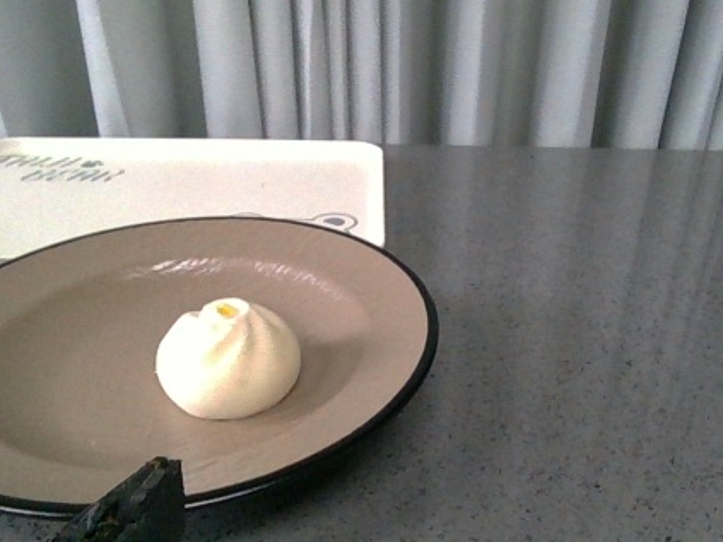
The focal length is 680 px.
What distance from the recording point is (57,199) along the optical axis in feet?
1.882

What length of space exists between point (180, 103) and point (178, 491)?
0.712 meters

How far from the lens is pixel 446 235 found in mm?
513

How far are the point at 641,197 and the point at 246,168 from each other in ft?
1.150

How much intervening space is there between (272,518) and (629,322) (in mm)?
245

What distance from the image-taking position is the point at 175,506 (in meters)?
0.095

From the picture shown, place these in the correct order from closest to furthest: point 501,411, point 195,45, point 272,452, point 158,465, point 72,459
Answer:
point 158,465 → point 272,452 → point 72,459 → point 501,411 → point 195,45

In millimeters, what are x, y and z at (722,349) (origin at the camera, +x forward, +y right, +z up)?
(365, 200, -43)

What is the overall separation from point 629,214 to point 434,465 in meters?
0.350

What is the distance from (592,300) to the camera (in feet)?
1.371

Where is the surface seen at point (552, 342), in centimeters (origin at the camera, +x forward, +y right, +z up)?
(37.2, 10.6, -4.0)

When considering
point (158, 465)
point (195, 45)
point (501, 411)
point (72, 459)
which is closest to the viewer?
point (158, 465)

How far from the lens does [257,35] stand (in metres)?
0.682

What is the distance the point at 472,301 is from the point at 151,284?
0.187 meters

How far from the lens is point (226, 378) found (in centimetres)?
26.2

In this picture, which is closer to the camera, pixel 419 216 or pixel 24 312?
pixel 24 312

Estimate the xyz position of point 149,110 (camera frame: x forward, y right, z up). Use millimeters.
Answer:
(733, -220, 166)

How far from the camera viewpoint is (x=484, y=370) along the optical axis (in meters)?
0.350

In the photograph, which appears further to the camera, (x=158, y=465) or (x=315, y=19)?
(x=315, y=19)

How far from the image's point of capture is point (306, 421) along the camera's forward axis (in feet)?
0.830

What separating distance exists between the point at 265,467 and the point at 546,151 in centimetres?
57.7

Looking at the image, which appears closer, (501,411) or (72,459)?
(72,459)

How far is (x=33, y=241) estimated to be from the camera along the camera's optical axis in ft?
1.633
